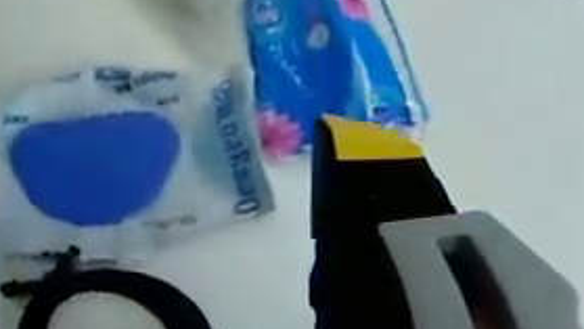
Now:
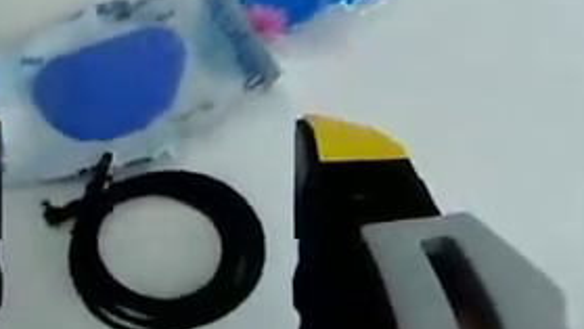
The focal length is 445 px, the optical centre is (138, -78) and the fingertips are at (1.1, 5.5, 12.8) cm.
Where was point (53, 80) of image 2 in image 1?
[35, 147]
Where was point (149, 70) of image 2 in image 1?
[137, 160]
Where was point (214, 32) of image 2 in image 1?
[216, 136]
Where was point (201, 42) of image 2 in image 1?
[200, 142]
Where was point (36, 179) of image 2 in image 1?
[1, 250]
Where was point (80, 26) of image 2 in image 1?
[75, 89]
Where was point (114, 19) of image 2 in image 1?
[112, 90]
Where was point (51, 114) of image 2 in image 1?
[27, 183]
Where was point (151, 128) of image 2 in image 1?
[126, 226]
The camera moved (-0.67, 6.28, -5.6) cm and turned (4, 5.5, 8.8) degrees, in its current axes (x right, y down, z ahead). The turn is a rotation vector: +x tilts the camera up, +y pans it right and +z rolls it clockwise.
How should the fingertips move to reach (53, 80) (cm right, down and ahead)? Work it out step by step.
Match in image 1: (35, 147)
Lens distortion: too large to triangulate
Depth by eye ≈ 29.6 cm
Right of the camera ≈ -6.0 cm
Down from the camera ≈ 11.2 cm
From the fingertips = (right, down, depth) - fingertips = (-6.0, 11.2, 29.6) - (1.1, 5.5, 12.8) = (-7.1, 5.7, 16.8) cm
If I closed now, would that point be between the fingertips? no
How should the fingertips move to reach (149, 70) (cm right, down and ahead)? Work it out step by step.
Match in image 1: (137, 160)
Lens distortion: too large to triangulate
Depth by eye ≈ 28.6 cm
Right of the camera ≈ 0.7 cm
Down from the camera ≈ 9.9 cm
From the fingertips = (right, down, depth) - fingertips = (0.7, 9.9, 28.6) - (1.1, 5.5, 12.8) = (-0.4, 4.4, 15.8) cm
If I closed now, would that point be between the fingertips? no
